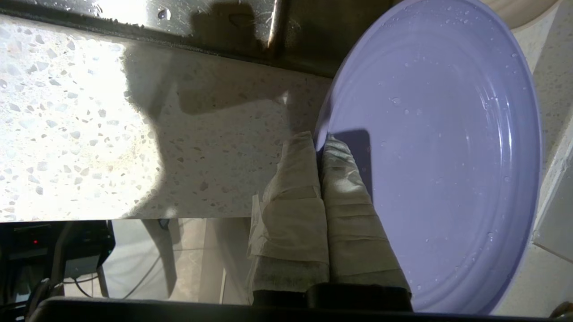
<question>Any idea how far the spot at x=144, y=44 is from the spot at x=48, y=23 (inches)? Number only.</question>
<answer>1.6</answer>
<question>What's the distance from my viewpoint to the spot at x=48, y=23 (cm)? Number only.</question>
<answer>13.3</answer>
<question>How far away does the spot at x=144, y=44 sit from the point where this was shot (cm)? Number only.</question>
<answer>14.9</answer>
